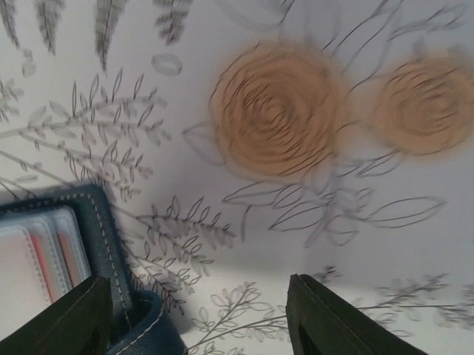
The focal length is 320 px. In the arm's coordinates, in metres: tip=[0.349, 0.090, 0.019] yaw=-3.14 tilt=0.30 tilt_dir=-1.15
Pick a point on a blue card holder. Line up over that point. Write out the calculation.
Blue card holder: at (143, 332)
Going straight down, the gripper lands at: (207, 274)
Gap right in the picture: about -0.021 m
Gap up in the picture: about -0.018 m
Picture right, in the arm's axes = (cos(yaw), sin(yaw)) = (cos(-3.14), sin(-3.14)) = (-1.000, -0.002)
Picture up, in the arm's axes = (-sin(yaw), cos(yaw)) = (0.002, -1.000)
Move = gap right * picture right + gap up * picture up = -0.021 * (-1.000, -0.002) + (-0.018) * (0.002, -1.000) = (0.021, 0.018) m
New position = tip + move = (0.349, 0.090) + (0.021, 0.018) = (0.370, 0.108) m
Length of the move = sqrt(0.021^2 + 0.018^2) = 0.028 m
Lined up before moving (within 0.02 m)? 0.028 >= 0.02, so no
